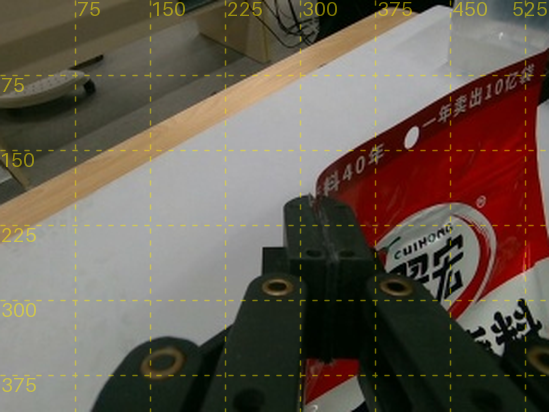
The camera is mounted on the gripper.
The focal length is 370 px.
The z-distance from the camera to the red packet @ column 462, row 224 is 165 millimeters.
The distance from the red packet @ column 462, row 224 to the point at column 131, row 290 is 260 millimeters.
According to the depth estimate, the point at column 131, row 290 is 313 millimeters from the camera.
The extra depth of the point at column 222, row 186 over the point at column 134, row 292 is 75 millimeters.
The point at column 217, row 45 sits 1961 millimeters from the camera.
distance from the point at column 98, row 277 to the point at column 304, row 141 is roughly 251 millimeters
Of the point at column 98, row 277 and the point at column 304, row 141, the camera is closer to the point at column 98, row 277.
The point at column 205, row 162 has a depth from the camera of 414 millimeters.
